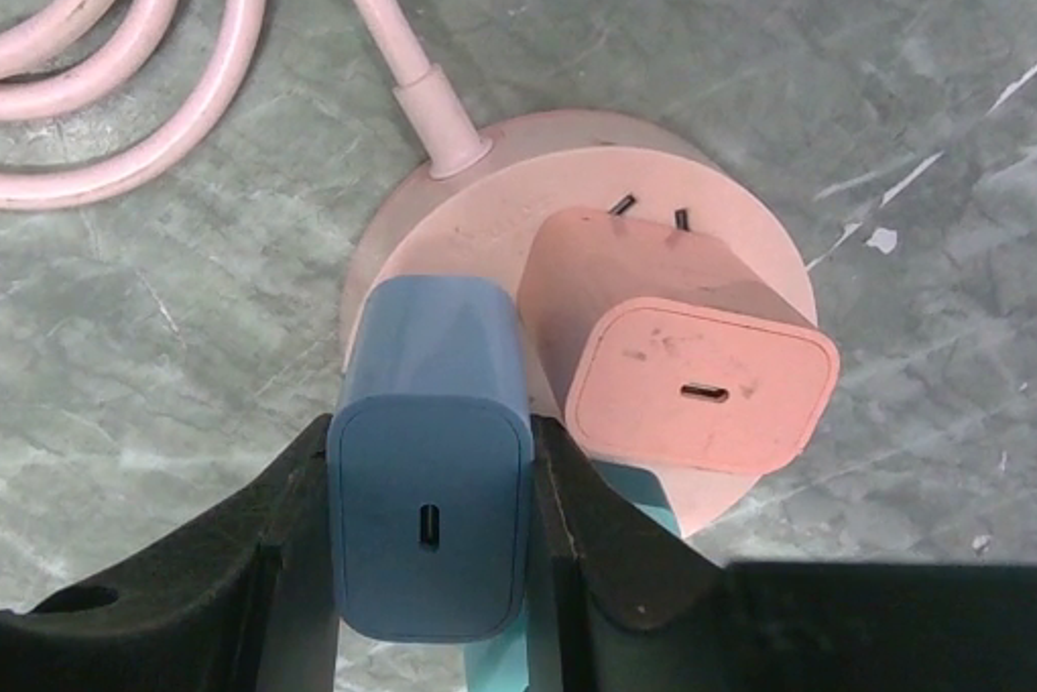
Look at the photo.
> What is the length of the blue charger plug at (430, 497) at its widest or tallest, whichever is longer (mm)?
57 mm
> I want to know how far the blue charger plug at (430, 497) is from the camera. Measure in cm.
12.0 cm
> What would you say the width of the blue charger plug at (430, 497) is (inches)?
1.1 in
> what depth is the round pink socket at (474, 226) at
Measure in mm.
164 mm
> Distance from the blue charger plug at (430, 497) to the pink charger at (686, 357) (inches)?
1.8 in
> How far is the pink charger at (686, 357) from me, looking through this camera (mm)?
137 mm
